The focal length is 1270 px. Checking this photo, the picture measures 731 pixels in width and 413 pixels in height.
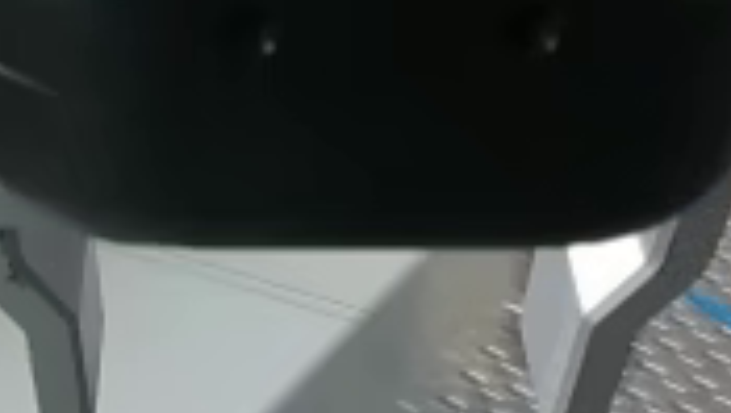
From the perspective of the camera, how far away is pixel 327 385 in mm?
528

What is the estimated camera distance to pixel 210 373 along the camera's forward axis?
170.9 cm

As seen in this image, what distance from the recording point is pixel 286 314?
6.003 feet

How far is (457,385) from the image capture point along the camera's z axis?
0.529 metres

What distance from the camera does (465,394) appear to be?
0.526 meters

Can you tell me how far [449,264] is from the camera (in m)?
0.612

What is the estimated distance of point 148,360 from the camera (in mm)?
1735
